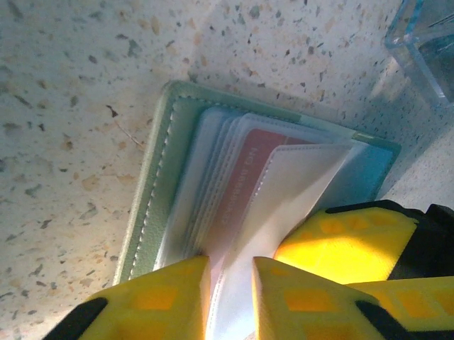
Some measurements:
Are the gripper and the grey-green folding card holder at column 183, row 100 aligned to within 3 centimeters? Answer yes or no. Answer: no
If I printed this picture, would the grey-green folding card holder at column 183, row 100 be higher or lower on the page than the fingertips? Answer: higher
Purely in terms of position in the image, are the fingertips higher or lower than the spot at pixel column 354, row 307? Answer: higher
